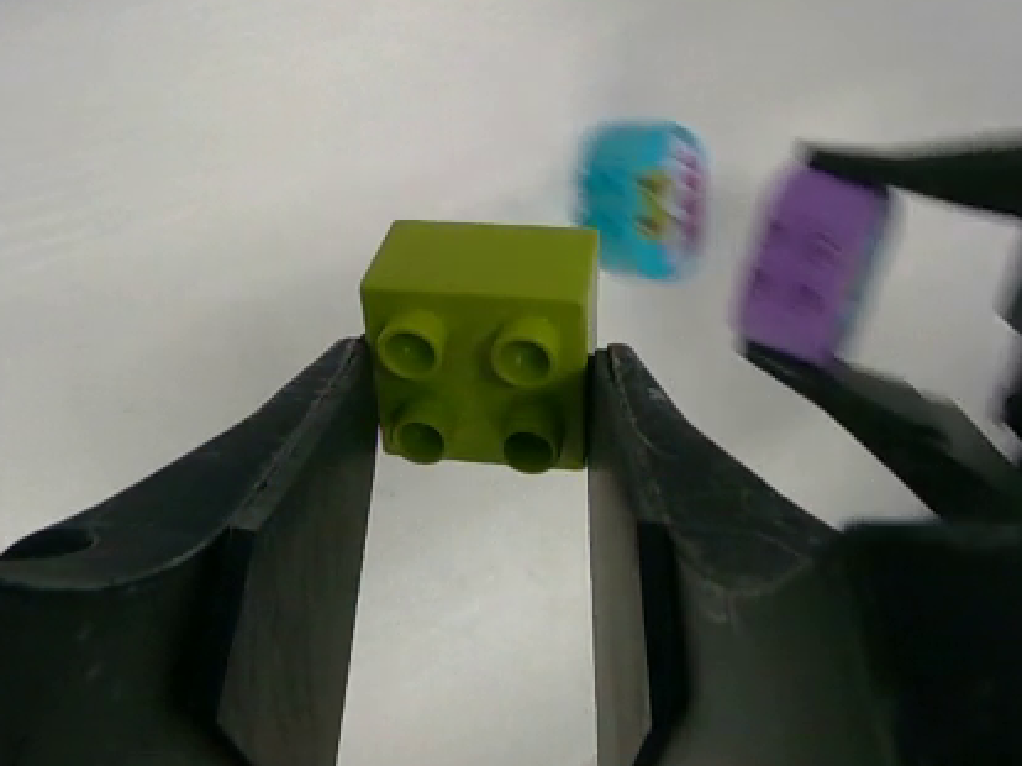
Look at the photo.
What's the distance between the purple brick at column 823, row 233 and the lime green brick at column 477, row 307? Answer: 0.196 meters.
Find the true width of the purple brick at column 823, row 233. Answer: 0.033 meters.
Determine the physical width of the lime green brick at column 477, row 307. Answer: 0.030 meters.
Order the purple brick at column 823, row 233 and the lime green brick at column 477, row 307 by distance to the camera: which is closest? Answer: The lime green brick.
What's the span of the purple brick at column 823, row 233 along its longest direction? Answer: 0.058 meters.
